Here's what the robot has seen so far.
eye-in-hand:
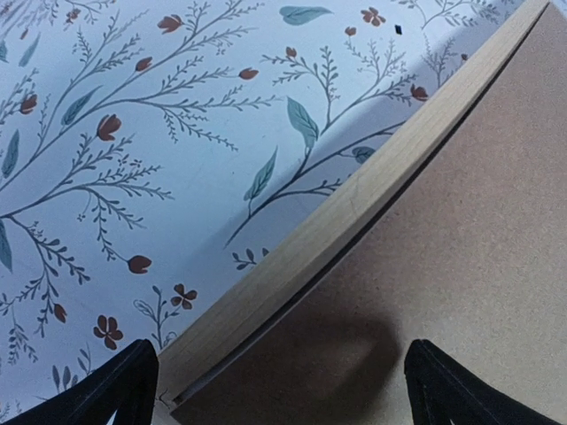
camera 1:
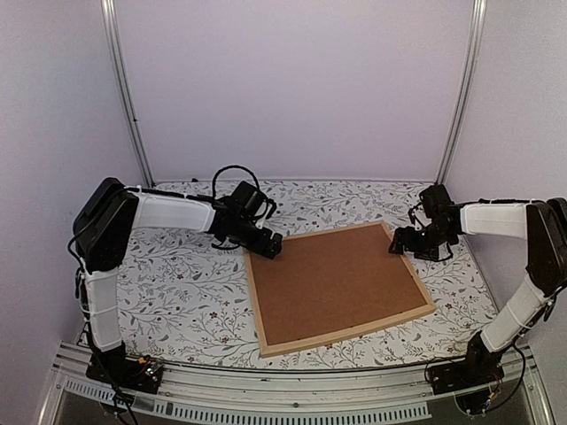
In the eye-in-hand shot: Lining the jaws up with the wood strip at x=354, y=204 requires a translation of 0.028 m right and 0.039 m up.
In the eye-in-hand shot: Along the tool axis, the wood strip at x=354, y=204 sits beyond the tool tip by 0.043 m.
